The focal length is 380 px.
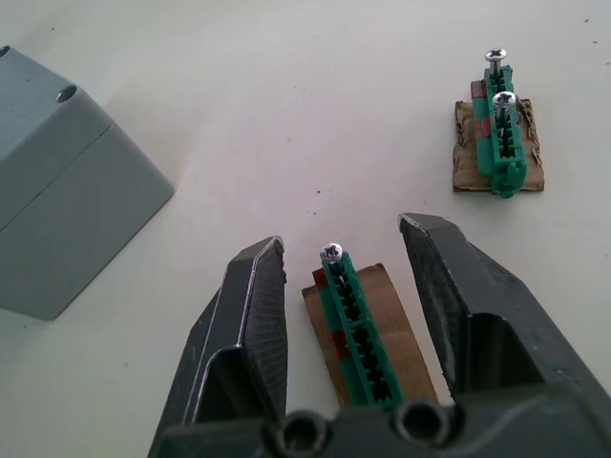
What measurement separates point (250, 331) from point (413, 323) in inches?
2.51

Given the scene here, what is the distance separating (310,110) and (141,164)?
0.234 feet

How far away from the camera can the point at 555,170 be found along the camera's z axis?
0.122 metres

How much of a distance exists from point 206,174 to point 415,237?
0.095 m

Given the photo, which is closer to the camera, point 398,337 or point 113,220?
point 398,337

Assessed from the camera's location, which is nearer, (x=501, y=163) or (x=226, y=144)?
(x=501, y=163)

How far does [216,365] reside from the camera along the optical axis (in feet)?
0.199

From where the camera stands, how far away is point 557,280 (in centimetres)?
10.5

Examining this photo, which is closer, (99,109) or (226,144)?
(99,109)

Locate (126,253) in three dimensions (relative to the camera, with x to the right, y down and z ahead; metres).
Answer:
(-0.069, 0.010, 0.141)

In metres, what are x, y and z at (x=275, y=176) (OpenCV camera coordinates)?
(-0.013, -0.019, 0.145)

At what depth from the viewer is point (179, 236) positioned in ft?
0.458

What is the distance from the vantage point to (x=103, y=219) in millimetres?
135

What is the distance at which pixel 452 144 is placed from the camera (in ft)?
0.449

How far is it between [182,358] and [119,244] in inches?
3.80

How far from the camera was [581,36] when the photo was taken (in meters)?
0.149

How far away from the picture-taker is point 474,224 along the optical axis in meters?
0.119

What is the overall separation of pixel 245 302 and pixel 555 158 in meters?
0.114

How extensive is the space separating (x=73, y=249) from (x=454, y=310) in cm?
13.0

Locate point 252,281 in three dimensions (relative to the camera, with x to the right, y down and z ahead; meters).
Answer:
(-0.011, 0.010, 0.073)

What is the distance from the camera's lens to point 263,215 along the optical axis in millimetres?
137
